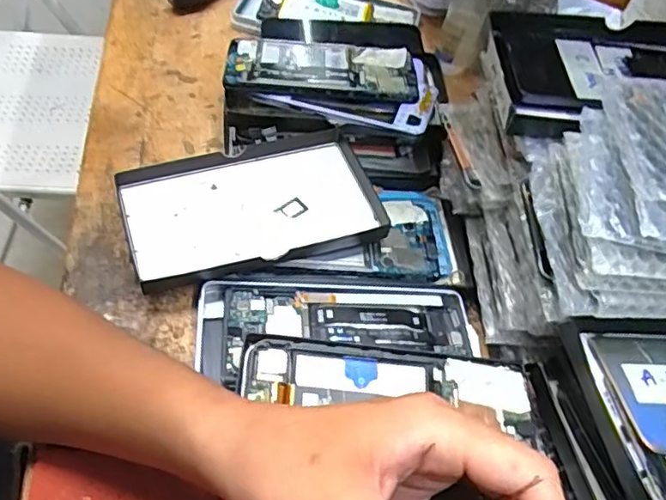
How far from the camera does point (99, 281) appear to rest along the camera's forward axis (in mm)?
391

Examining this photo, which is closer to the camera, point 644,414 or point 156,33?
point 644,414

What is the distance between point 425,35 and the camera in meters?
0.631

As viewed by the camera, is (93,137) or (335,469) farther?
(93,137)

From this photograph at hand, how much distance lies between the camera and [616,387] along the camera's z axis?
31.3 centimetres

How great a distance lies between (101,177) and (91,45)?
59.7 cm

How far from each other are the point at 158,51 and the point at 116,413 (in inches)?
15.30

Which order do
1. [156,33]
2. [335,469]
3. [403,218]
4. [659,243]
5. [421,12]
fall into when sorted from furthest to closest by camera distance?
[421,12] → [156,33] → [403,218] → [659,243] → [335,469]

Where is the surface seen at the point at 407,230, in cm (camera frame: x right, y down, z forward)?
(5.3, -1.4, 44.5)

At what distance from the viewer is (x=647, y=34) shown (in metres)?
0.416

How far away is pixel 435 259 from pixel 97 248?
24.2cm

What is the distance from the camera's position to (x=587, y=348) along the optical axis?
0.332 m

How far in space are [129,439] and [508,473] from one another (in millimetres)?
162

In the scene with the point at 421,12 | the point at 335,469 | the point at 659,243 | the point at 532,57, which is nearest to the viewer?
the point at 335,469

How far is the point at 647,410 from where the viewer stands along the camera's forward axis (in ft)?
1.001

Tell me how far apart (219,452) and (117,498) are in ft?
0.393

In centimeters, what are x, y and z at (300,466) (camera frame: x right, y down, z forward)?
(-1.2, 7.9, 21.0)

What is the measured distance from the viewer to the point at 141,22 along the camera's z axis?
558 millimetres

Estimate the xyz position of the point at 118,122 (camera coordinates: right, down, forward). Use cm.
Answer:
(-18.0, -10.6, 48.0)

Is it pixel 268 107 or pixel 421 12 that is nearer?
pixel 268 107

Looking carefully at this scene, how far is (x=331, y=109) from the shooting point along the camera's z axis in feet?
1.535

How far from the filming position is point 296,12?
0.582 m

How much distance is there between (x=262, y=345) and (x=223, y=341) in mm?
40
